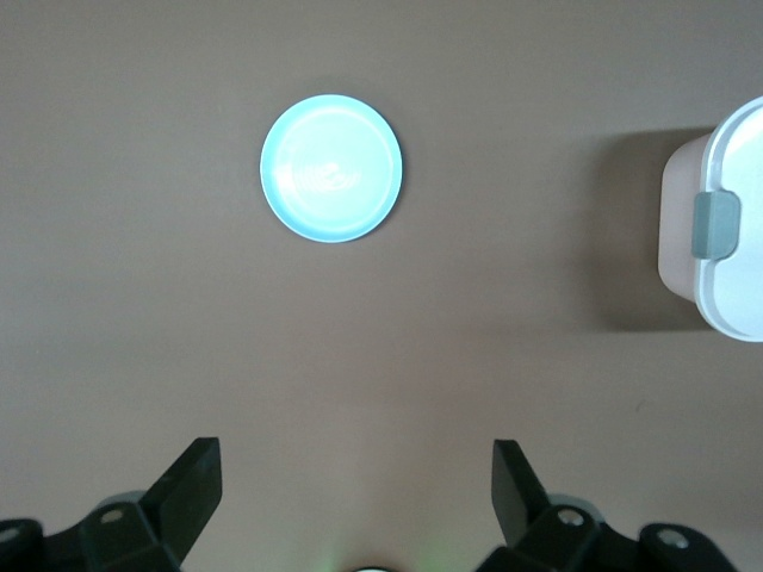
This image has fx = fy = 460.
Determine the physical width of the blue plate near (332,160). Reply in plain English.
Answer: 7.3in
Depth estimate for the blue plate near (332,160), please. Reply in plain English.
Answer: 23.6in.
